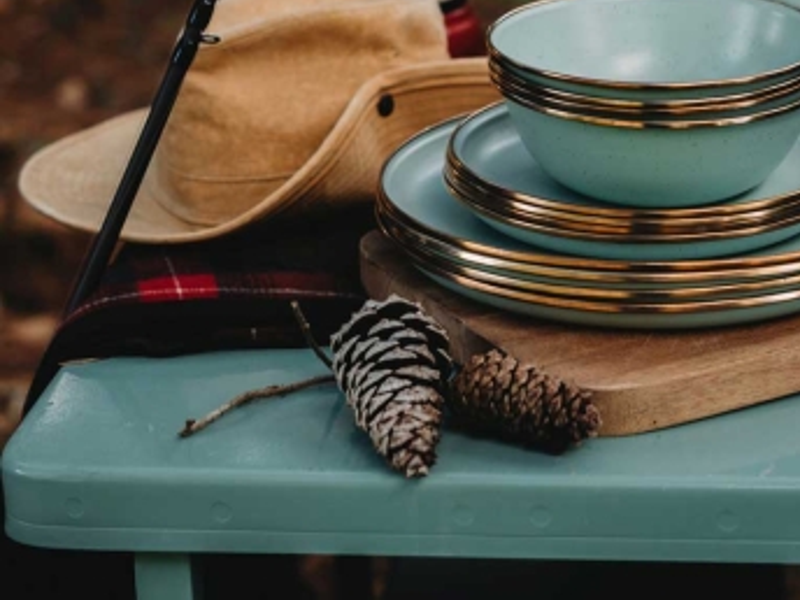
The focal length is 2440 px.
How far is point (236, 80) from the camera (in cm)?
132.1
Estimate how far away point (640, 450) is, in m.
1.090
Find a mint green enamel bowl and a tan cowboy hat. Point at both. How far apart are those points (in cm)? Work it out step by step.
Mint green enamel bowl: at (659, 43), depth ~ 126.9 cm
Tan cowboy hat: at (270, 115), depth ~ 132.2 cm
Gap in the image plane ~ 21.1 cm
Depth gap = 132.2 - 126.9 = 5.3 cm
Total distance = sqrt(gap in the image plane**2 + depth gap**2) = sqrt(21.1**2 + 5.3**2) = 21.8 cm
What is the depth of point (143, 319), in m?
1.213
